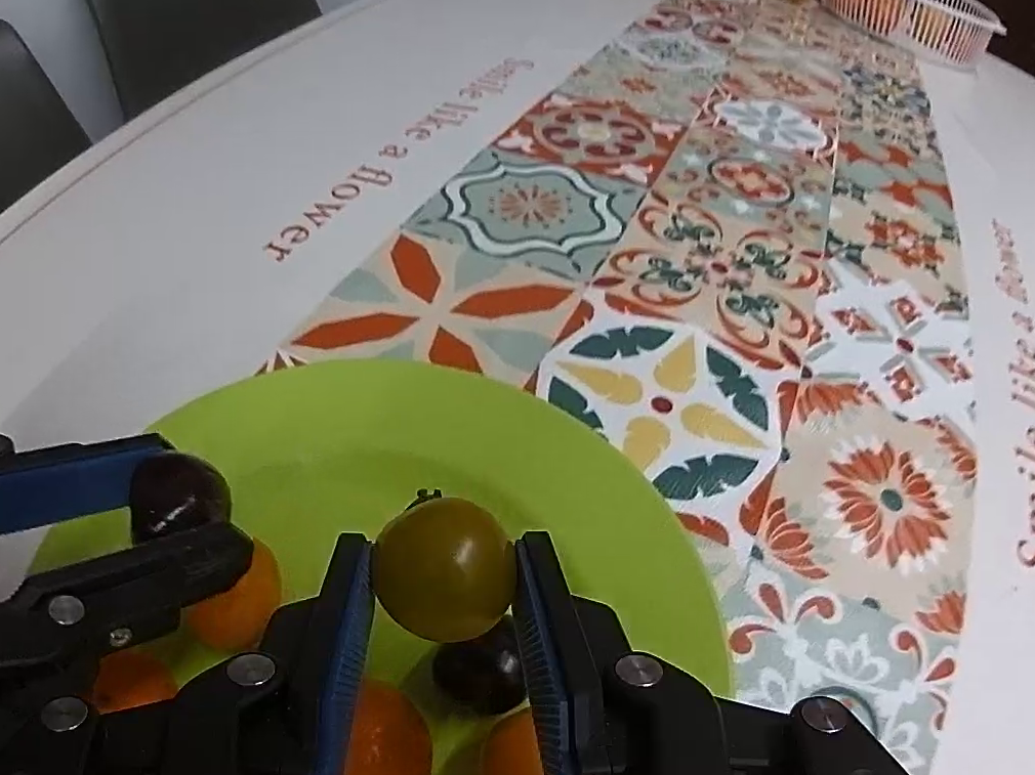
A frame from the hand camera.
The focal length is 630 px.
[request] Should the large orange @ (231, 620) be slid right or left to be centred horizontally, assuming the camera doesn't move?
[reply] Right.
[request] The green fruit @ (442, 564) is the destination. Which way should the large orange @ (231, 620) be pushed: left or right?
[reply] Right.
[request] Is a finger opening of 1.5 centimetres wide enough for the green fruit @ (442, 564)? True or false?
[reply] False.
